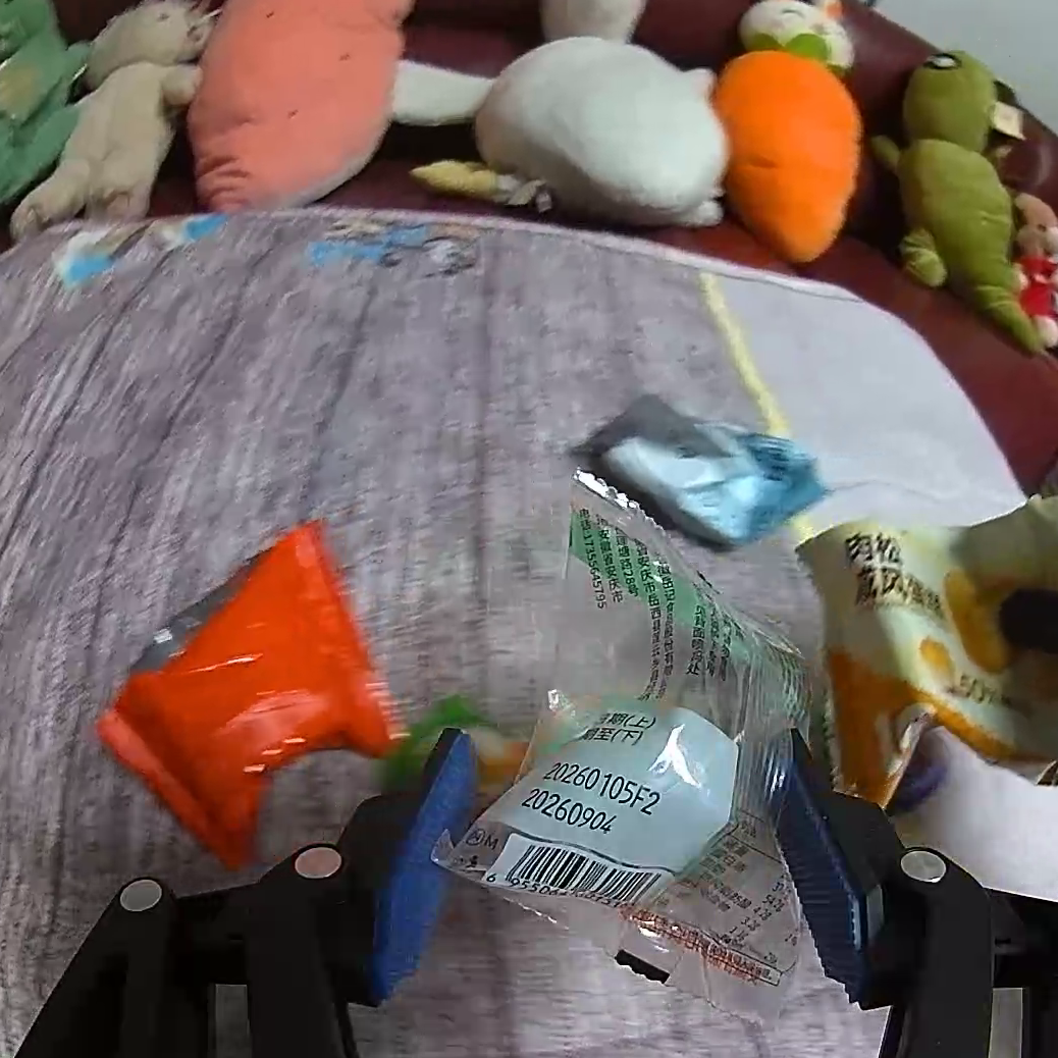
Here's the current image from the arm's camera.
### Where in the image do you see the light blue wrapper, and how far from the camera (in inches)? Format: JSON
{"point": [717, 477], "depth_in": 10.9}

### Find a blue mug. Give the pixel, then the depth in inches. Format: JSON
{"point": null, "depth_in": null}

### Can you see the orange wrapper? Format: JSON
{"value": true}

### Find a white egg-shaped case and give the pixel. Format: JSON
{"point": null}

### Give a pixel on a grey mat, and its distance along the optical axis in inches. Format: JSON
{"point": [123, 416], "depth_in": 9.5}

